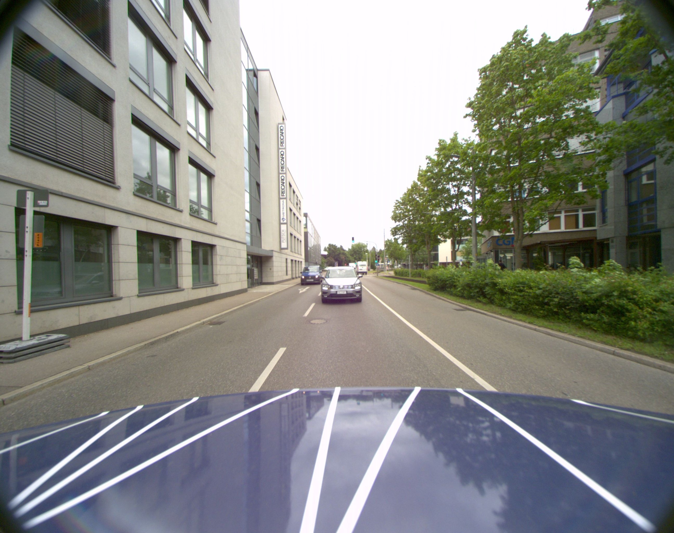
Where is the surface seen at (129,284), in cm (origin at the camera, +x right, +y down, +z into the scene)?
(-616, 46, 696)

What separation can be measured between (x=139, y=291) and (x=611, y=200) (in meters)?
24.8

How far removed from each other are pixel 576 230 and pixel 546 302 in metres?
21.8

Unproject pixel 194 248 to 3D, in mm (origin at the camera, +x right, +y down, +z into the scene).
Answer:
(-6156, -868, 10096)

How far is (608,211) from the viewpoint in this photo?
49.0 ft

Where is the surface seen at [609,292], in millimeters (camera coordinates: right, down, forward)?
(5320, 463, 4637)

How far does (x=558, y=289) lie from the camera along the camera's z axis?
5.82 m

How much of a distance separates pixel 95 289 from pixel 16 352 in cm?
231

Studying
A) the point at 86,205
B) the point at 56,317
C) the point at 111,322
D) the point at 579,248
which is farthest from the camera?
the point at 579,248

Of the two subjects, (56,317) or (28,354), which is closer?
(28,354)

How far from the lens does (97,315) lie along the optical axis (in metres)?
6.02

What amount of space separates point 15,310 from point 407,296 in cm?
1373

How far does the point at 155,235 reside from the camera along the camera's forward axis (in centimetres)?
801

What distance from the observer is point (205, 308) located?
10.2 meters

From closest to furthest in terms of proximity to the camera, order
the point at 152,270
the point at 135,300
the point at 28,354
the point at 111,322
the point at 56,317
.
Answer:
the point at 28,354 → the point at 56,317 → the point at 111,322 → the point at 135,300 → the point at 152,270

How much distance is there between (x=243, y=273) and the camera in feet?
50.4

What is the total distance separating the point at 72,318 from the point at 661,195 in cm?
2260

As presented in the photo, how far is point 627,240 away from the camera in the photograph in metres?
16.9

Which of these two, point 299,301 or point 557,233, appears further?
point 557,233

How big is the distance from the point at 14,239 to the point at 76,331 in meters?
2.35

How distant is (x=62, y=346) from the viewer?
15.5 ft

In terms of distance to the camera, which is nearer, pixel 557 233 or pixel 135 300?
pixel 135 300

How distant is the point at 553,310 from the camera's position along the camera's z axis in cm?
578
